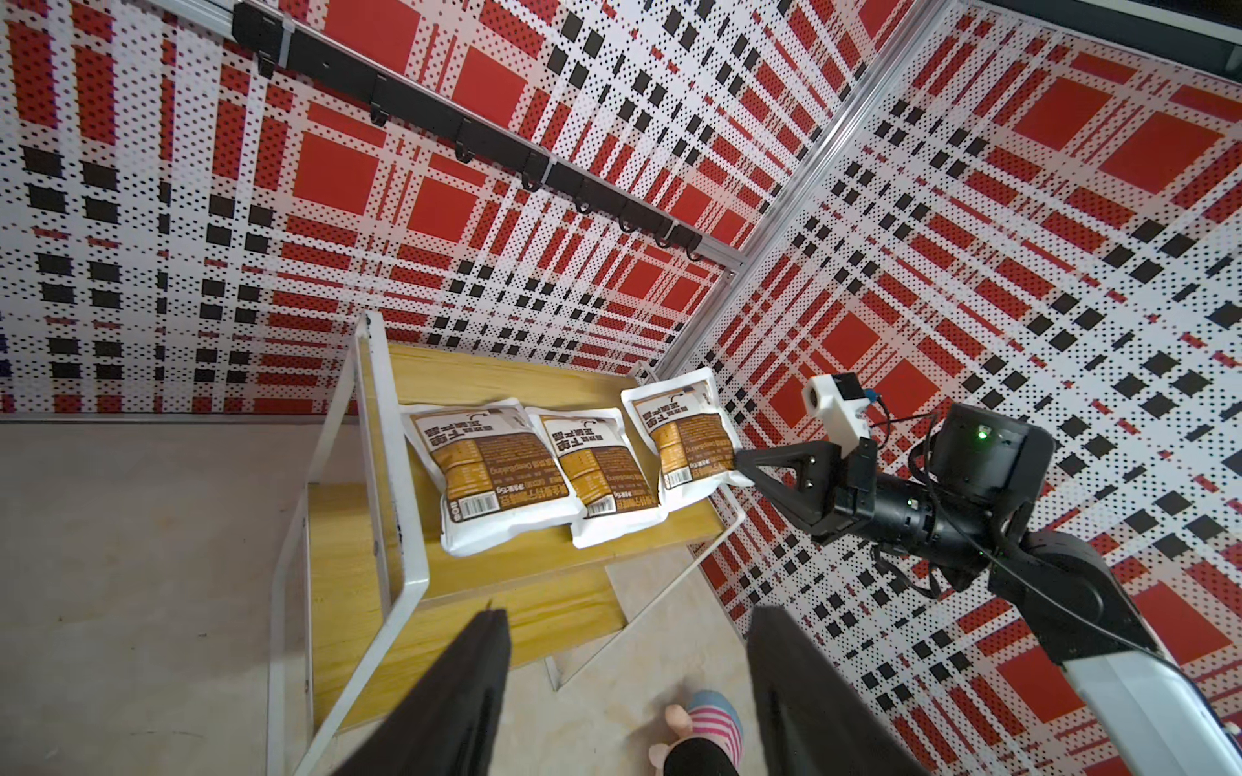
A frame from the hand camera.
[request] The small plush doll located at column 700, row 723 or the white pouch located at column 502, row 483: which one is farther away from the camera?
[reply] The small plush doll is the more distant one.
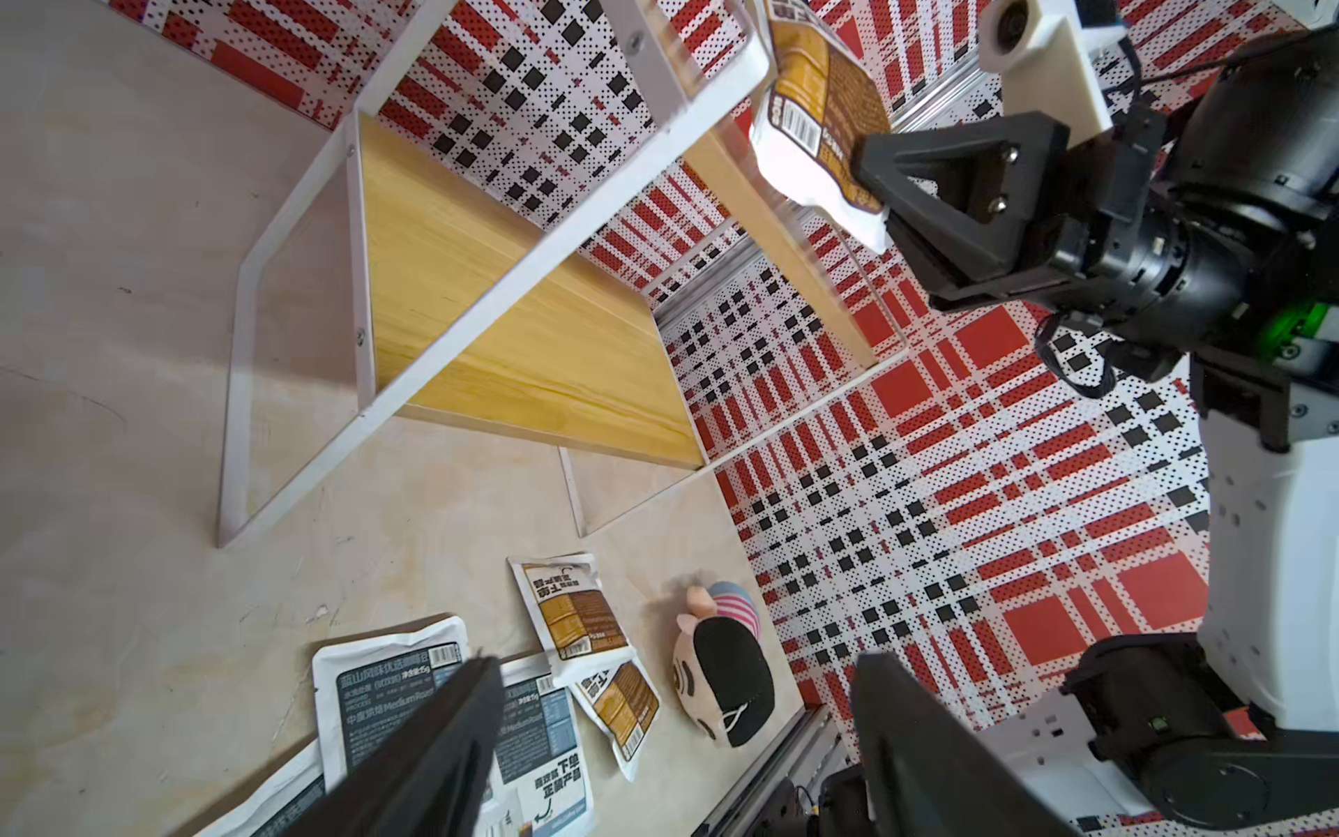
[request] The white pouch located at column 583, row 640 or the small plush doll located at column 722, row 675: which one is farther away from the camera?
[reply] The small plush doll is the more distant one.
